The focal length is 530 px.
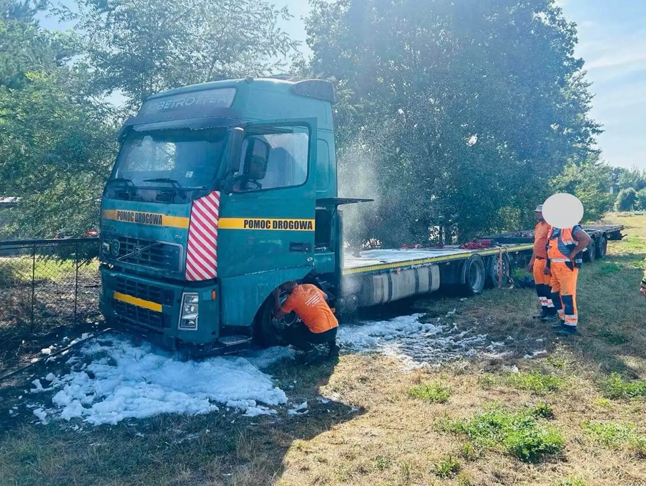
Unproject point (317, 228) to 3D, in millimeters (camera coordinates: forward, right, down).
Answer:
(6768, -66, -185)

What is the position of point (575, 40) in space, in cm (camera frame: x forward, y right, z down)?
(2263, 1072, -858)

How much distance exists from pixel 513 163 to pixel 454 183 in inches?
107

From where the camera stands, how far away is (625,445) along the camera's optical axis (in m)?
4.27

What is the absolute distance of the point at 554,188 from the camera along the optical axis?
24.4 m

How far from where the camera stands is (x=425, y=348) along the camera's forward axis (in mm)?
7394

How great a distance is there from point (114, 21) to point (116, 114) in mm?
1785

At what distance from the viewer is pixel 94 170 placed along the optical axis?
393 inches

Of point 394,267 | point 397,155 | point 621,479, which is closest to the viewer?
point 621,479

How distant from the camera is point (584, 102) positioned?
24.3 m

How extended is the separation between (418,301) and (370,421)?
6166mm

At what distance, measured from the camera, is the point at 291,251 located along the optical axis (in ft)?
20.1

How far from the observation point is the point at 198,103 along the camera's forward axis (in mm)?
5848

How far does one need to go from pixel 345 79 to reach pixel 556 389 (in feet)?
54.3

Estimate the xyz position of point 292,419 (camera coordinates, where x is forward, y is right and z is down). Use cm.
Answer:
(485, -28, 160)

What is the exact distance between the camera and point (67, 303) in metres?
7.69

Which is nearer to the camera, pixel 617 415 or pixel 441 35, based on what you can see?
pixel 617 415

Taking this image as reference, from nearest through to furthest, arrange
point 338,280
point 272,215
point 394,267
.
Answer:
point 272,215 < point 338,280 < point 394,267

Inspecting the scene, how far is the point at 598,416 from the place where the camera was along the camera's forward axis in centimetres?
495

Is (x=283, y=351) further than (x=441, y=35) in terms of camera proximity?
No

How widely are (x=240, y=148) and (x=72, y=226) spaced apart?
610cm

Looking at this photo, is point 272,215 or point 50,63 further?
point 50,63

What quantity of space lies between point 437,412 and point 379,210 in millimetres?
11331
